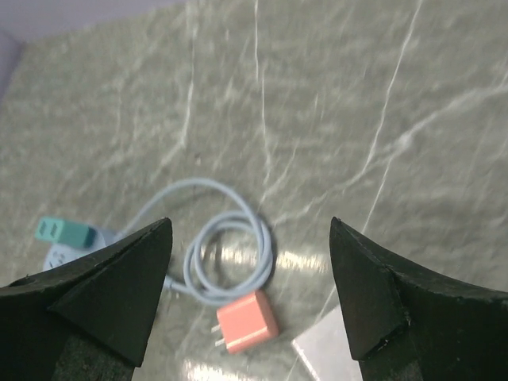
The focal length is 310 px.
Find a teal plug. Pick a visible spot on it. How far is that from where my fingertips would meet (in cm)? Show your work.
Where the fingertips would meet: at (248, 227), depth ≈ 14.9 cm
Teal plug: at (57, 230), depth ≈ 32.8 cm
Forward = object depth - fingertip depth = 32.8 - 14.9 = 17.9 cm
Right of the fingertips ≈ -21.0 cm
Down from the fingertips ≈ 2.6 cm
Straight-line distance = sqrt(forward^2 + right^2 + down^2) = sqrt(17.9^2 + (-21.0)^2 + 2.6^2) = 27.7 cm
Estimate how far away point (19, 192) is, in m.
0.496
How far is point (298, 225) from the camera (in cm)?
31.3
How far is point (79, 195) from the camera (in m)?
0.443
